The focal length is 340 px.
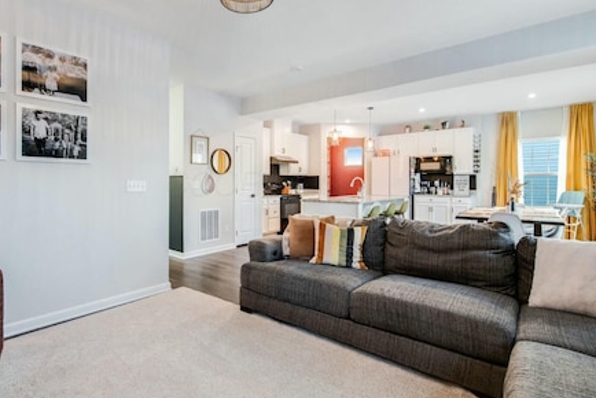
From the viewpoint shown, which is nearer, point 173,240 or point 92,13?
point 92,13

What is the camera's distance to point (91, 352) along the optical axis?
7.41 ft

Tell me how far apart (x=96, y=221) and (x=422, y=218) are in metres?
6.71

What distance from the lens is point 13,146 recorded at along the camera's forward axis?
7.76ft

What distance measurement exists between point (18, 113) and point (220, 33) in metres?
1.95

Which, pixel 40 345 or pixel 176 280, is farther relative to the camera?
pixel 176 280

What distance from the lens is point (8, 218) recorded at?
7.78 feet

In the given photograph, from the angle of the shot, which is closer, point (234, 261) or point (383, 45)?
point (383, 45)

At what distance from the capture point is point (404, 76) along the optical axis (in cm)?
420

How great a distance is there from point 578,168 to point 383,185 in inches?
135

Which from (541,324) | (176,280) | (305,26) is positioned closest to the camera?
(541,324)

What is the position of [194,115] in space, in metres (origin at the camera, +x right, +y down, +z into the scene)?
(-1.65, -1.31, 5.13)

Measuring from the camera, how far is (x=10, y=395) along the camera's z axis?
5.74 feet

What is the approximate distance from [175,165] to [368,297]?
3.84 metres

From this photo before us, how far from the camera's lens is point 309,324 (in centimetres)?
272

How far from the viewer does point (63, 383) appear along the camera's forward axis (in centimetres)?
190

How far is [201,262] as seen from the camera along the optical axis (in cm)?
487

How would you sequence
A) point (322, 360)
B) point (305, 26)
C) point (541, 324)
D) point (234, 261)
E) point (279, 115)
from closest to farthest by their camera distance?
point (541, 324), point (322, 360), point (305, 26), point (234, 261), point (279, 115)

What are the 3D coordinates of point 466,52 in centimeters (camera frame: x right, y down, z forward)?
(172, -155, 380)

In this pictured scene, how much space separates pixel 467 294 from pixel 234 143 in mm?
4392

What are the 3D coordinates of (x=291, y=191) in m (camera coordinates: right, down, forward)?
(-0.22, -0.20, 8.18)

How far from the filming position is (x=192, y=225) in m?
5.21

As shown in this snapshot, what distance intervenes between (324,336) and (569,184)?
6597mm
